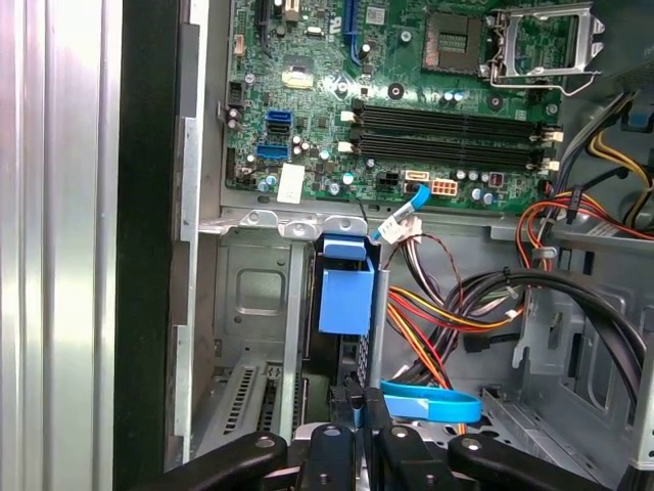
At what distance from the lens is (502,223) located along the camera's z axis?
314mm

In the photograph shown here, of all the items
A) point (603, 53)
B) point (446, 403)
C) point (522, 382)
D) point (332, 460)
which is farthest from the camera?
point (522, 382)

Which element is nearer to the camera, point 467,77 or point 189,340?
point 189,340

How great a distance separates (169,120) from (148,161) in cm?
1.5

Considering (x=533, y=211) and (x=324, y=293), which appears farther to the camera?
(x=533, y=211)

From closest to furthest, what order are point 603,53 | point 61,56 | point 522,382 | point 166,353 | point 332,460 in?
1. point 332,460
2. point 166,353
3. point 603,53
4. point 61,56
5. point 522,382

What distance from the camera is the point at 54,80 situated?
295mm

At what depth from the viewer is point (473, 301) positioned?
0.904 feet

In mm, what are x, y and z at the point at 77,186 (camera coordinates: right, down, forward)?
(-190, -49, 305)

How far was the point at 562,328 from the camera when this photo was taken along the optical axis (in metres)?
0.271

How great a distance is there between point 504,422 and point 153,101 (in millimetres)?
291

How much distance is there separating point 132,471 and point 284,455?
0.263ft

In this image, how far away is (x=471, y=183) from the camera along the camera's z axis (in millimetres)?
299

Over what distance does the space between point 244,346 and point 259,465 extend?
22.6 cm

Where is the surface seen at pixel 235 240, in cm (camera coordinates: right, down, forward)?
(-7.0, -0.8, 31.1)

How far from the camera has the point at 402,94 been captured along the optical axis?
0.290 meters

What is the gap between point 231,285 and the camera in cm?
31.3

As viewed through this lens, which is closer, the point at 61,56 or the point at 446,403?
the point at 446,403

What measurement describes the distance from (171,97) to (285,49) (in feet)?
0.573

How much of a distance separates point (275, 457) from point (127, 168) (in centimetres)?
10.3

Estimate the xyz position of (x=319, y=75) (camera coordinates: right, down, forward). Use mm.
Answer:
(-6, -125, 286)

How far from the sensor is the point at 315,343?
169 millimetres

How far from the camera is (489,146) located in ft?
0.964
